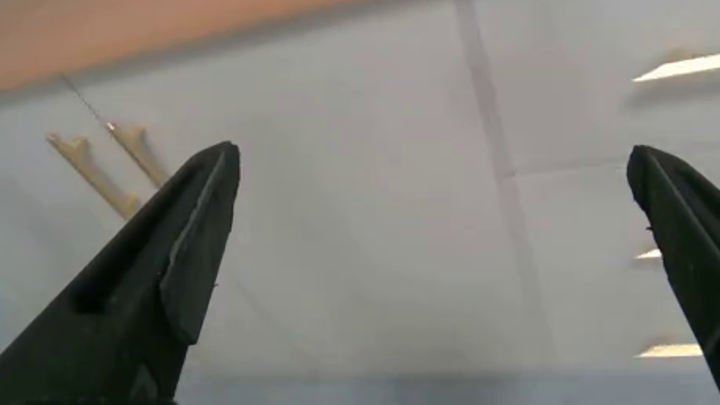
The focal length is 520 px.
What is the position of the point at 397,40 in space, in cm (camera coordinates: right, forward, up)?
(3.2, 42.7, 13.7)

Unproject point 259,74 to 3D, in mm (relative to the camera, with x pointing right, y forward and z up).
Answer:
(-91, 476, 117)

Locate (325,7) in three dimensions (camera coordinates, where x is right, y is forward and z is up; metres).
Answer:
(-0.027, 0.413, 0.158)

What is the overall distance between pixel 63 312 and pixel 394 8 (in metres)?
0.375

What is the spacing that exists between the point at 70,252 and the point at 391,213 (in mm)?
469

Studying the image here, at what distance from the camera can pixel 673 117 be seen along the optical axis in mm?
437

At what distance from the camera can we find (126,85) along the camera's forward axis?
50.9 centimetres

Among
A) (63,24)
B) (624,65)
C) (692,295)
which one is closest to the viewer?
(692,295)

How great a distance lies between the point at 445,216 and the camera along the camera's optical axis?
0.583 metres

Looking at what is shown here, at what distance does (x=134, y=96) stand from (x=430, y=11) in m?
0.304

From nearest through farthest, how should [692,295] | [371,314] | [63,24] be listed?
[692,295] → [63,24] → [371,314]

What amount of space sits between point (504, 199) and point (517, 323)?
256mm

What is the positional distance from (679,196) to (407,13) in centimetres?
34.2

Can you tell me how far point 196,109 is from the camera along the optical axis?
520 mm

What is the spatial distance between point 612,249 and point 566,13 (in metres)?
0.307

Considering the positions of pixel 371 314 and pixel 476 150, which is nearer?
pixel 476 150

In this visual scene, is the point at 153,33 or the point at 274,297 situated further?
the point at 274,297

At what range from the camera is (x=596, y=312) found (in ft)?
2.207

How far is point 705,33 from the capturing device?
14.86 inches

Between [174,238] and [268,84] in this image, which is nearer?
[174,238]

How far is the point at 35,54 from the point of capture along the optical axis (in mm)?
508

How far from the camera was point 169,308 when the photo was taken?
0.091m

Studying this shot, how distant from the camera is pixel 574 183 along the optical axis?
1.683 ft
